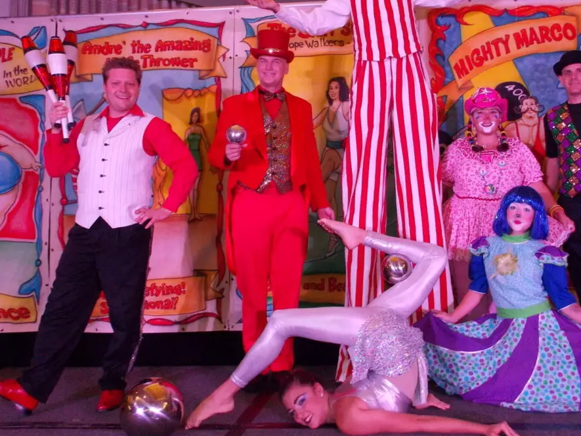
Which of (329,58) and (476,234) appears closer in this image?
(476,234)

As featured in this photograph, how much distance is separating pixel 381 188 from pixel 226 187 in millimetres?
1153

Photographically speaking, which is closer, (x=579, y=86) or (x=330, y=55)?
(x=579, y=86)

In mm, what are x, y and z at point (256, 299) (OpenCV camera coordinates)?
(-189, 467, 3399)

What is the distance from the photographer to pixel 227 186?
12.5 feet

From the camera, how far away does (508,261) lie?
9.84 feet

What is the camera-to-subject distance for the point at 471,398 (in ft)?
9.87

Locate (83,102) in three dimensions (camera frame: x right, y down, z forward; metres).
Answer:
(-1.51, -0.86, 4.36)

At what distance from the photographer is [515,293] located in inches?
117

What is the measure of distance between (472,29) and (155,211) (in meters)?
2.54

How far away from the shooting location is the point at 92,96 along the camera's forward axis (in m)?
4.36

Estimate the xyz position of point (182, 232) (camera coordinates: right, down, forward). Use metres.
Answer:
(-0.76, 0.09, 4.22)

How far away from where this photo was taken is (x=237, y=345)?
4.23 m

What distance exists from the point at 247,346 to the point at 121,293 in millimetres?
759

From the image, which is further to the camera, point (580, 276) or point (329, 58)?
point (329, 58)

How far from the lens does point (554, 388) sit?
2.79m

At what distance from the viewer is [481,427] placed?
7.68 feet

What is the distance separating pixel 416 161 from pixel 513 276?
879 millimetres

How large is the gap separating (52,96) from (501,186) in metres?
2.65

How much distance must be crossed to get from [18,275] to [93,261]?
1.36m

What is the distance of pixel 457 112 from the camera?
3.97 metres
